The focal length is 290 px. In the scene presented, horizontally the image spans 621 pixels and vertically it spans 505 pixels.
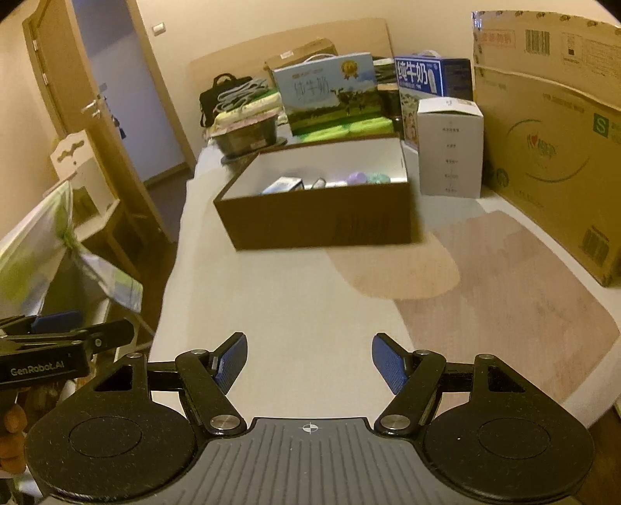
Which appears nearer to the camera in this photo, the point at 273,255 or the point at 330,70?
the point at 273,255

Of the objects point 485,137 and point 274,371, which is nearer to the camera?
point 274,371

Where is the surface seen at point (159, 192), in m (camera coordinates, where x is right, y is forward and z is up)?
(-1.483, 2.518, 0.752)

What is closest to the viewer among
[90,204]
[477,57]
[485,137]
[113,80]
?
[477,57]

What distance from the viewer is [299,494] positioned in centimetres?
3.8

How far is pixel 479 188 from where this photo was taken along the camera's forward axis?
20.06 inches

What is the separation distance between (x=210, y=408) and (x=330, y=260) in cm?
43.7

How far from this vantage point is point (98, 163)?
127.4 centimetres

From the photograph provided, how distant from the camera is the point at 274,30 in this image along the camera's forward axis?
1361 mm

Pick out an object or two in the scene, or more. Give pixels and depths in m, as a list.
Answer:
- brown box (322,218): 0.474 m
- chair (85,175): 1.160 m

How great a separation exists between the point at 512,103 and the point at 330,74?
1.574ft

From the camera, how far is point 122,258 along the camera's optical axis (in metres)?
1.33

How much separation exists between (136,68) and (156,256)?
6.830 feet

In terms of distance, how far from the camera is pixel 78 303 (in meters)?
0.78

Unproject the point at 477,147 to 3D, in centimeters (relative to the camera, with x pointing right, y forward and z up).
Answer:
(32.0, 45.3, 23.3)

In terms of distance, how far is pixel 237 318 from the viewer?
17.35 inches

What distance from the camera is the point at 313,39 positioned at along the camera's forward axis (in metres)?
1.42

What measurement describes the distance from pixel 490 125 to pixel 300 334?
54.3cm
